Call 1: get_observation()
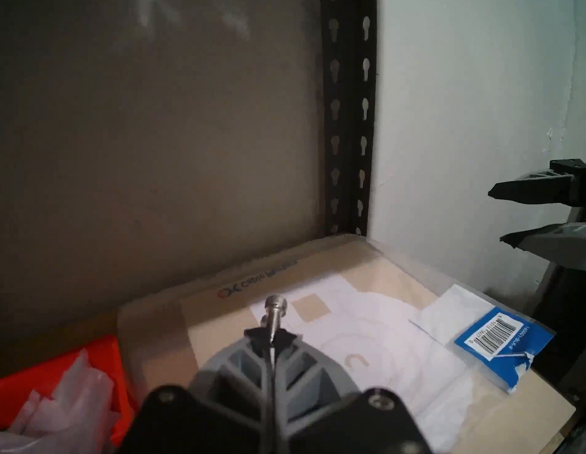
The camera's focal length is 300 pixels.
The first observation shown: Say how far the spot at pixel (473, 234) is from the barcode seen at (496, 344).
Around 48.7 centimetres, point to point.
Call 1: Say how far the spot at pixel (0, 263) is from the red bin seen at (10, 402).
Around 16.0 centimetres.
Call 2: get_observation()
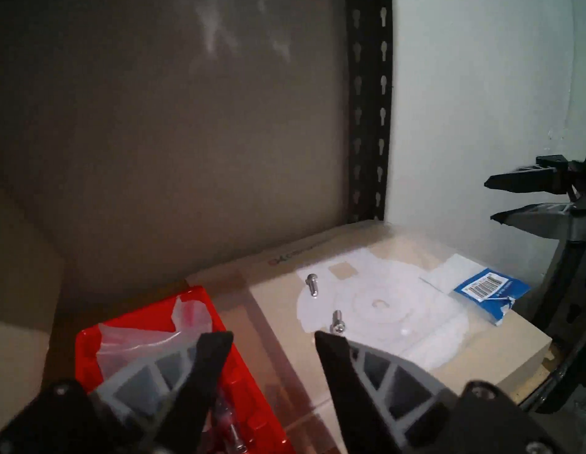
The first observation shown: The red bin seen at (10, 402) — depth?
Around 13.0 centimetres.
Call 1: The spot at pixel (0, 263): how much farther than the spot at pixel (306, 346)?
Looks like 12.2 centimetres.
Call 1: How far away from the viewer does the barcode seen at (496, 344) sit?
17.0 centimetres from the camera.
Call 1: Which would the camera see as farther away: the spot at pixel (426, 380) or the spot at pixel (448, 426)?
The spot at pixel (426, 380) is farther.
